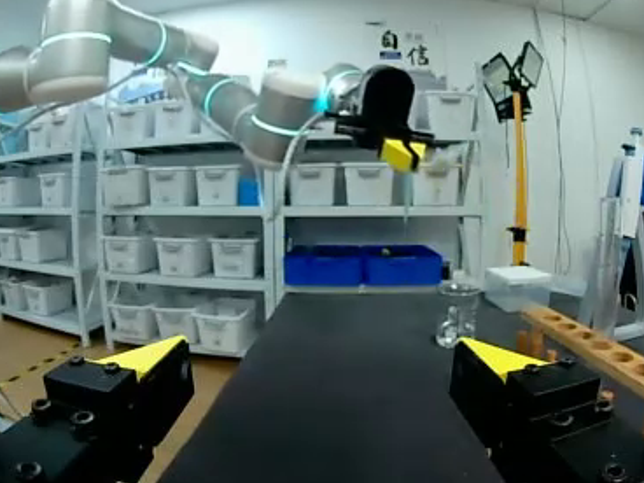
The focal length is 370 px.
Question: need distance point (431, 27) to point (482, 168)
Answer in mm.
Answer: approx. 1247 mm

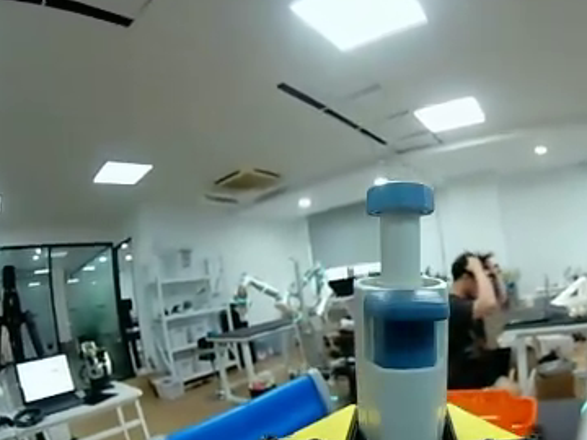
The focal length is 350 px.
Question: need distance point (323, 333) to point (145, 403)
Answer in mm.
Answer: approx. 2511 mm

